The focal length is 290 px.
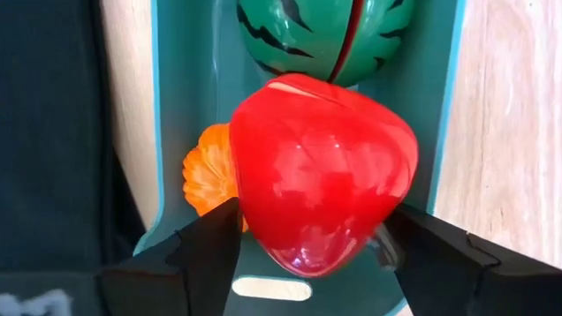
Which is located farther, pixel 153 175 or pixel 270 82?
pixel 153 175

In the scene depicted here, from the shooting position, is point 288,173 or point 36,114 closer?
point 288,173

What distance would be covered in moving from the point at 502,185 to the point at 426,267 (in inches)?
4.16

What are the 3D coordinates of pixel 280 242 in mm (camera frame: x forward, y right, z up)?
(84, 0, -25)

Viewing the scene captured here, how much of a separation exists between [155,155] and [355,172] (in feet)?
0.402

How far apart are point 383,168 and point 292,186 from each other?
0.079 feet

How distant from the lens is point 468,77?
0.447ft

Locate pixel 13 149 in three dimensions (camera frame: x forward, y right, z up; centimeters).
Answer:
(14.8, -14.0, 0.4)

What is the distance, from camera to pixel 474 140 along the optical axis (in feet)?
0.466

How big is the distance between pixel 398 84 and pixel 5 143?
0.640ft

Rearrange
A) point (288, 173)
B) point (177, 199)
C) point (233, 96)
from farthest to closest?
point (233, 96)
point (177, 199)
point (288, 173)

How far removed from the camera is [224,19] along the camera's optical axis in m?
0.137

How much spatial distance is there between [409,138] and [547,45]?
11.2cm

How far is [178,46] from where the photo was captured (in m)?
0.119

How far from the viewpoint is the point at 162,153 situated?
11.6 centimetres

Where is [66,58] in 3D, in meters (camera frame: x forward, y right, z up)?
(0.139, -0.105, 0.049)

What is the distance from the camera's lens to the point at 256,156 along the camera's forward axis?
7.9 cm

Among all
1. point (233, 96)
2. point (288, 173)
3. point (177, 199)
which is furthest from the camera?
point (233, 96)

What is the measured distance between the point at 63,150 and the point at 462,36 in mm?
203

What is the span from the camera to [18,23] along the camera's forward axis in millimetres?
137

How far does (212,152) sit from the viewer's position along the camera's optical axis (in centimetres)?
12.3

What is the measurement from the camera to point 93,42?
0.141m

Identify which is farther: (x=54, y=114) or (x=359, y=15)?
(x=54, y=114)
